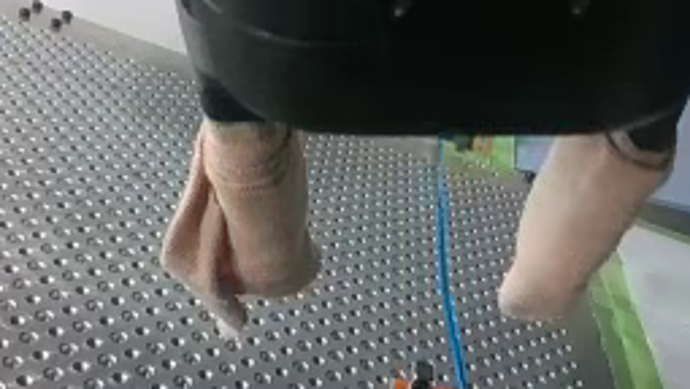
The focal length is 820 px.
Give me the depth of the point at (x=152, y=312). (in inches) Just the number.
18.8
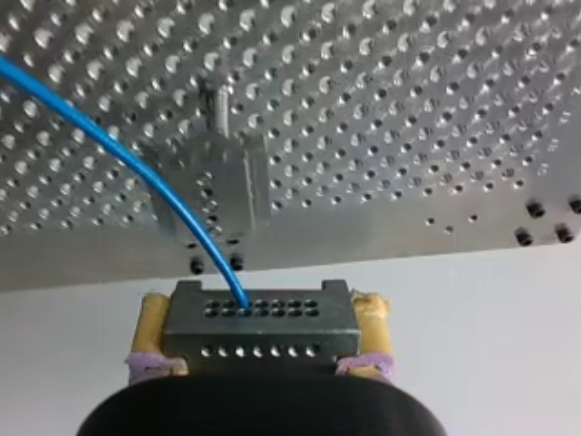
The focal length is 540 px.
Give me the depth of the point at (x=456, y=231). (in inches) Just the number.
15.8
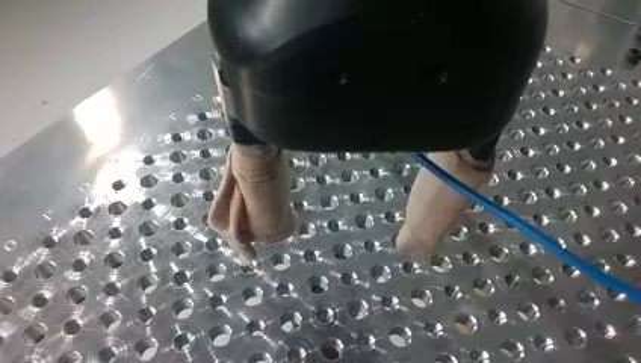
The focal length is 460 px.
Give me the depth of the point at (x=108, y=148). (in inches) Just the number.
9.5
